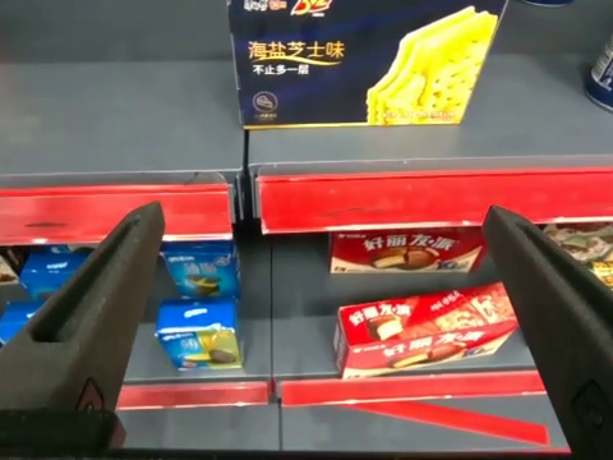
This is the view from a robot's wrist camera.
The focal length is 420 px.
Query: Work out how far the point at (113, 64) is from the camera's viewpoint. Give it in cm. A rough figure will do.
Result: 31 cm
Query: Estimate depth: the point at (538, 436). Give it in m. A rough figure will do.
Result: 0.82 m
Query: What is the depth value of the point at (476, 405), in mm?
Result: 847 mm
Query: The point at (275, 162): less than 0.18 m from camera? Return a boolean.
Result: false
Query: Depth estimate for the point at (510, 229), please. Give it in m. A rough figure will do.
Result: 0.11 m
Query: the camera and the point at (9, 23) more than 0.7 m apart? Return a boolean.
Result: false
